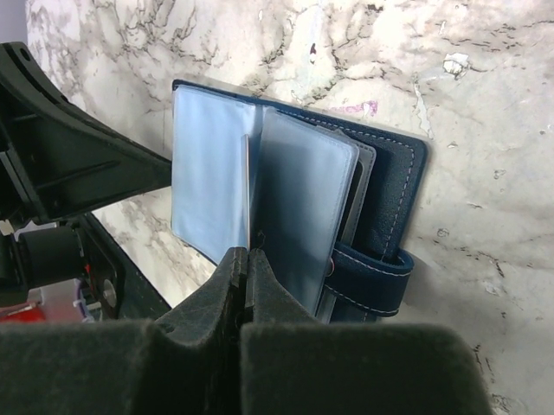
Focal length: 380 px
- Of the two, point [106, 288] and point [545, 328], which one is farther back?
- Point [106, 288].
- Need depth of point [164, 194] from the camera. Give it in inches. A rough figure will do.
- About 11in.
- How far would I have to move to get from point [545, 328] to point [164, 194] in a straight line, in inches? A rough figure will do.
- About 9in.
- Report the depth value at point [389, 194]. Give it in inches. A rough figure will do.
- About 6in.
